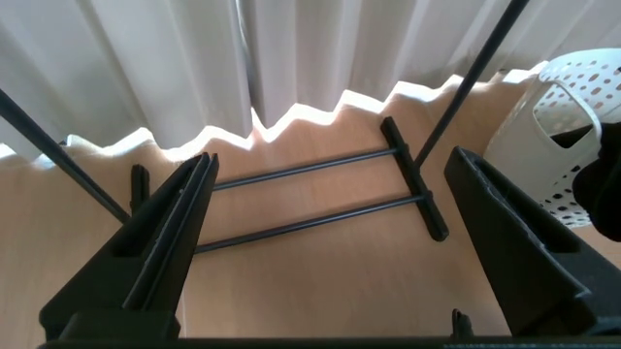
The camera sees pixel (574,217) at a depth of 74.7 cm.
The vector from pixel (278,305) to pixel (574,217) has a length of 72.9 cm.
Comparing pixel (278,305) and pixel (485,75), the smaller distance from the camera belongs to pixel (278,305).
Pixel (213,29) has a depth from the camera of 65.8 cm.
